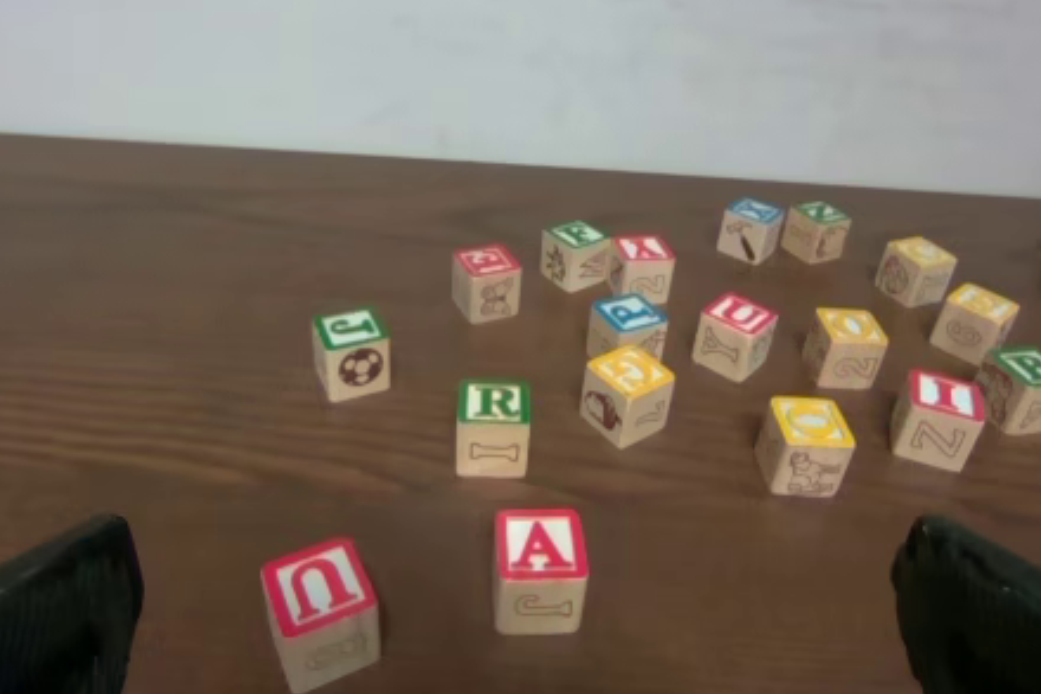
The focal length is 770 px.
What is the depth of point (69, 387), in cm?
36.0
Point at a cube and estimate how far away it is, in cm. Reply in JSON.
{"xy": [803, 451], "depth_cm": 31.6}
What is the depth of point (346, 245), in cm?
49.1
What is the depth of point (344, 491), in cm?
31.7
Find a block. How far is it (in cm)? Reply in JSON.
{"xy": [320, 593], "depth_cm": 24.2}
